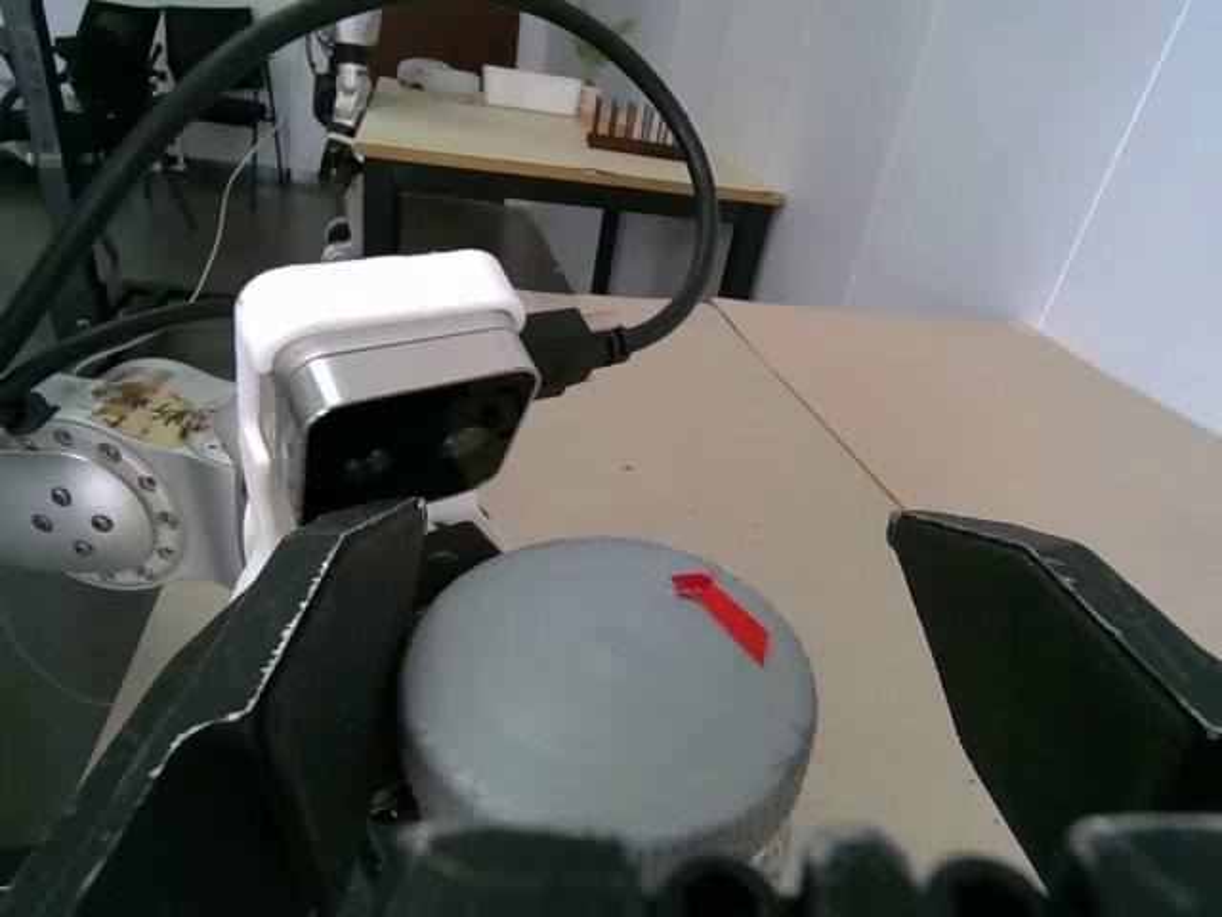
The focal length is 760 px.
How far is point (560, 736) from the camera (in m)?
0.075
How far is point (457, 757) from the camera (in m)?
0.074
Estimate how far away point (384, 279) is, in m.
0.122
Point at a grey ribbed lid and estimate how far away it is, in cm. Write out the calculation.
Location: (611, 690)
Edges: (409, 647), (810, 752)
Apparent size = √((810 - 409)² + (752 - 647)²) = 415 px
Real size ≈ 4.5 cm
Distance = focal length × real size / apparent size = 760 × 4.5 / 415 = 8.2 cm
